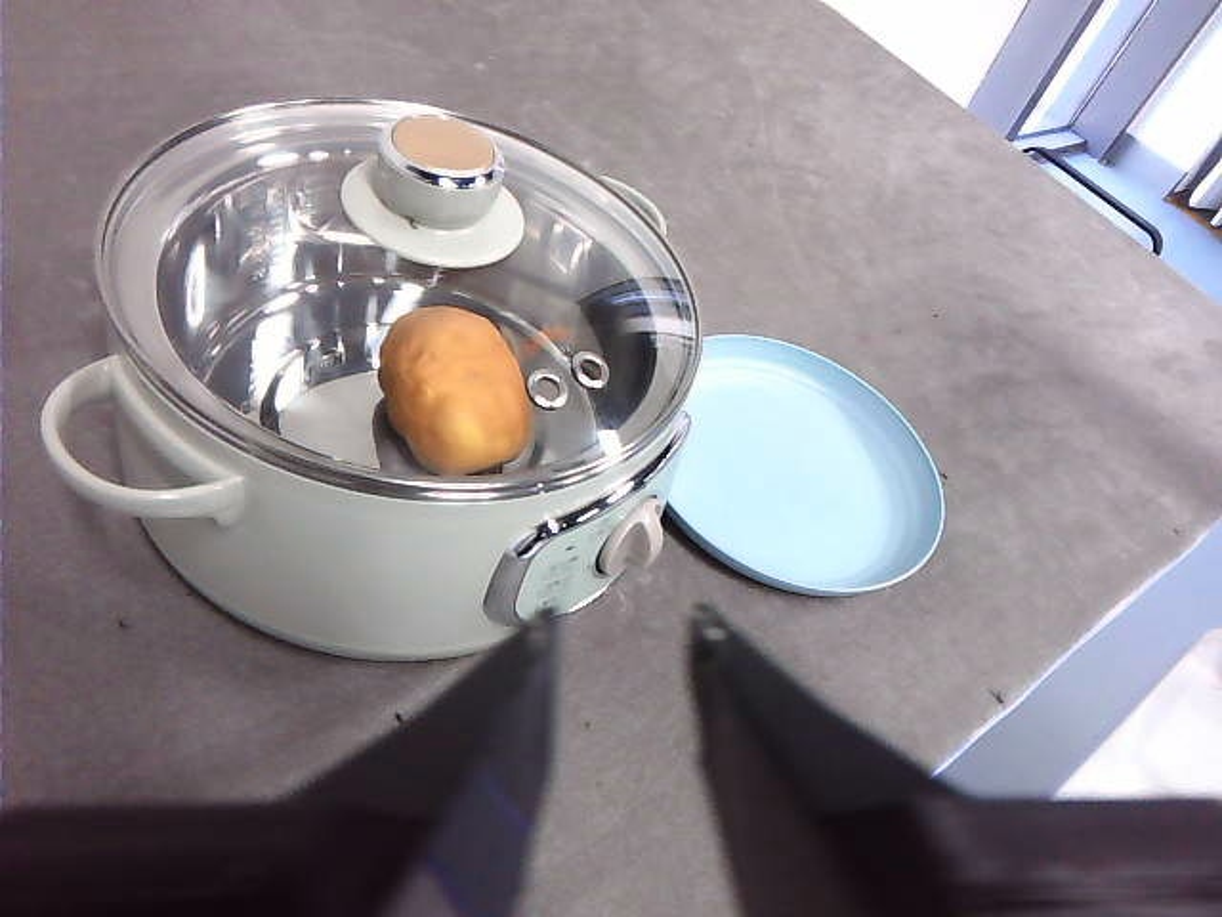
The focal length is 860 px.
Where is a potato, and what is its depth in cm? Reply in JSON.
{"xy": [455, 392], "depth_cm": 36.9}
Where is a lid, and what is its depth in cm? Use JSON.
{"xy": [413, 249], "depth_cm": 32.4}
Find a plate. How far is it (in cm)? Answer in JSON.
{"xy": [812, 469], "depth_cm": 54.4}
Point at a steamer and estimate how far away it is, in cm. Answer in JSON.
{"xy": [363, 553], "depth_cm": 30.8}
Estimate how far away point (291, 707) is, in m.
0.369
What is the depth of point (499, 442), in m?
0.373
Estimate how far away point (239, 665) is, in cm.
37.5
